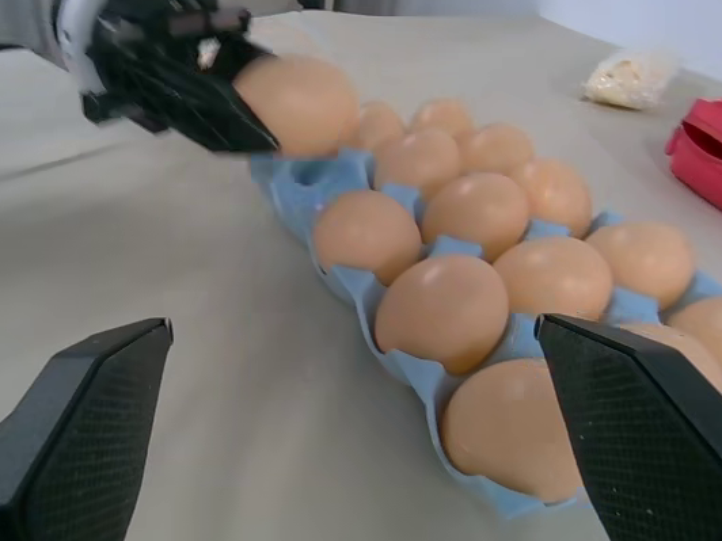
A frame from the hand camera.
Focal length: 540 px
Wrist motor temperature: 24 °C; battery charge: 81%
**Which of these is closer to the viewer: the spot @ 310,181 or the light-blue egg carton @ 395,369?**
That would be the light-blue egg carton.

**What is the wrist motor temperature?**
24 °C

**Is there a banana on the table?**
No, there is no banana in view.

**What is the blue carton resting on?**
The blue carton is resting on a pale tabletop.

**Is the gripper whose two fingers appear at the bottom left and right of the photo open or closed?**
That gripper is open, with its fingers spread apart.

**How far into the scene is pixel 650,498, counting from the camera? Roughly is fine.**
Close to 7 cm.

